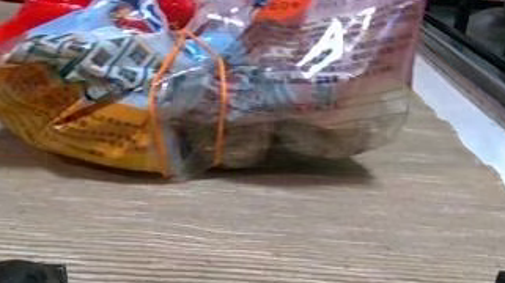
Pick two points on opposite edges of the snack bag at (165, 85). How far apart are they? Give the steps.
True size ≈ 11.5 cm
Opposite edges: (17, 134), (423, 3)
Apparent size = √((423 - 17)² + (134 - 3)²) = 427 px
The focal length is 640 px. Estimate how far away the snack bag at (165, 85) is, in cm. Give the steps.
Depth = focal length · true size / apparent size = 640 · 11.5 / 427 = 17.2 cm
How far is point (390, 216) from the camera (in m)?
0.178
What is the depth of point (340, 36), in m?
0.163
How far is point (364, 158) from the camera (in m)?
0.218
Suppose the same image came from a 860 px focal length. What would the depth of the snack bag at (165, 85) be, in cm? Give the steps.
Depth = focal length · true size / apparent size = 860 · 11.5 / 427 = 23.2 cm
